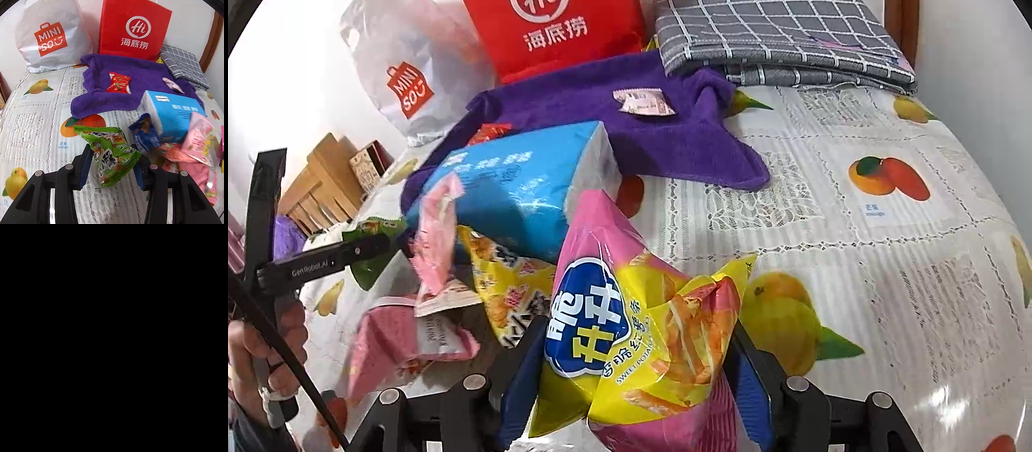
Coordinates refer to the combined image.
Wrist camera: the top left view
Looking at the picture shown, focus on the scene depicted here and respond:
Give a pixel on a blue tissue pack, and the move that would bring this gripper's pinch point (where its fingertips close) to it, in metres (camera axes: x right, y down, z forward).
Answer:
(173, 112), offset (0.101, -0.045, 0.025)

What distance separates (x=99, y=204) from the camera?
0.102 m

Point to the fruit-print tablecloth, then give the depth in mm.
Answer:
[31, 120], 170 mm

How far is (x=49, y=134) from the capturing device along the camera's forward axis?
16.1 cm

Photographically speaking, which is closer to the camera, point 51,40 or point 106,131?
point 106,131

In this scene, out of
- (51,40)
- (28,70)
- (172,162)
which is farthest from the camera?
(28,70)

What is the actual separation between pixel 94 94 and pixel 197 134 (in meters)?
0.182

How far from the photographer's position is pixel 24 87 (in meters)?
0.230

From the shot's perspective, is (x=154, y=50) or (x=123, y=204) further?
(x=154, y=50)

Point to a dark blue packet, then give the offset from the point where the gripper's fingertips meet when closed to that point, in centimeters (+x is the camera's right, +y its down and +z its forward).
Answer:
(144, 133), offset (5.0, -1.3, 1.9)

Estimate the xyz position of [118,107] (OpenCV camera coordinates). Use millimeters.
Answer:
(13, -8, 211)

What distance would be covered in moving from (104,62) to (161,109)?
251mm

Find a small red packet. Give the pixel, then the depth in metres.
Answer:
(119, 82), 0.239 metres

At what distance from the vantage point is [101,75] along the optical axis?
0.286 meters

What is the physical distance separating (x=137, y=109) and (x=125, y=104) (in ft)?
0.102

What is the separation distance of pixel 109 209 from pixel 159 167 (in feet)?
0.332

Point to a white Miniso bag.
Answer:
(51, 36)

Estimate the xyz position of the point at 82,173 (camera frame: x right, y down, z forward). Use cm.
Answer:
(-2.3, 4.8, 7.0)

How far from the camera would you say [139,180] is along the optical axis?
2.73 inches

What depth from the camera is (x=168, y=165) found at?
134mm

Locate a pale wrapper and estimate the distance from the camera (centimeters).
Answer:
(173, 84), 29.4 centimeters

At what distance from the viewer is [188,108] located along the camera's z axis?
0.546 feet

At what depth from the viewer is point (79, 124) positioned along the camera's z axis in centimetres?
18.3
